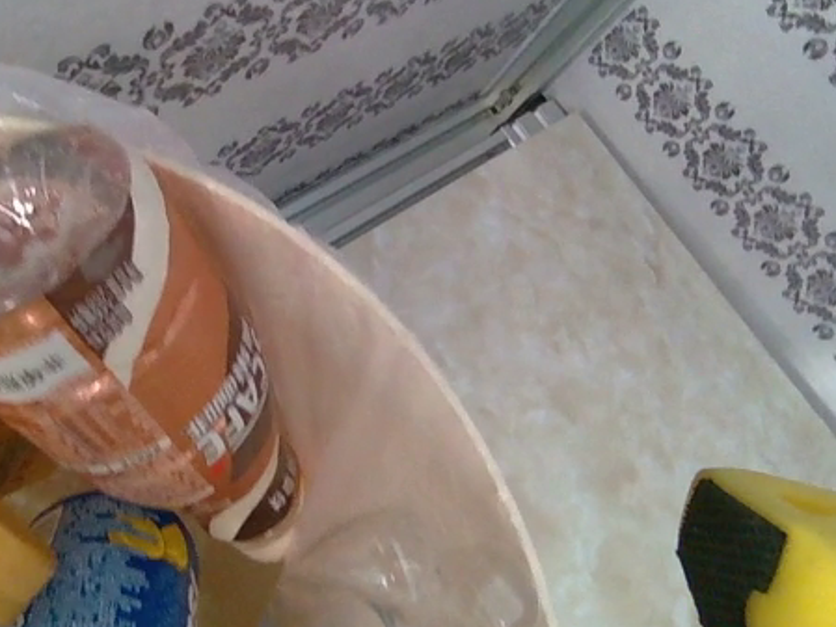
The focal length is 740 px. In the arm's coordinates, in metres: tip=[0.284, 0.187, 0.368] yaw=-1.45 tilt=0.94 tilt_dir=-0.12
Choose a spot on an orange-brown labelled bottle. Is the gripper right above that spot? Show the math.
Orange-brown labelled bottle: at (105, 320)
Going straight down, the gripper lands at: (167, 547)
Offset right in the image ~ -0.028 m
Offset up in the image ~ 0.036 m
Image right, in the arm's axes = (cos(yaw), sin(yaw)) = (cos(-1.45), sin(-1.45)) = (0.121, -0.993)
Image up, in the arm's axes = (-sin(yaw), cos(yaw)) = (0.993, 0.121)
Move = offset right * image right + offset up * image up = -0.028 * (0.121, -0.993) + 0.036 * (0.993, 0.121) = (0.032, 0.032) m
Goal = tip + move = (0.284, 0.187) + (0.032, 0.032) = (0.316, 0.219) m
Length of the move = sqrt(0.032**2 + 0.032**2) = 0.045 m
Lined up (within 0.02 m)? 0.045 >= 0.02, so no
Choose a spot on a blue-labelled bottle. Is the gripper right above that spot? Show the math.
Blue-labelled bottle: at (112, 600)
Going straight down, the gripper lands at: (167, 547)
Offset right in the image ~ -0.015 m
Offset up in the image ~ -0.014 m
Image right, in the arm's axes = (cos(yaw), sin(yaw)) = (cos(-1.45), sin(-1.45)) = (0.121, -0.993)
Image up, in the arm's axes = (-sin(yaw), cos(yaw)) = (0.993, 0.121)
Move = offset right * image right + offset up * image up = -0.015 * (0.121, -0.993) + (-0.014) * (0.993, 0.121) = (-0.016, 0.013) m
Goal = tip + move = (0.284, 0.187) + (-0.016, 0.013) = (0.268, 0.200) m
Length of the move = sqrt((-0.016)**2 + 0.013**2) = 0.021 m
Lined up (within 0.02 m)? 0.021 >= 0.02, so no
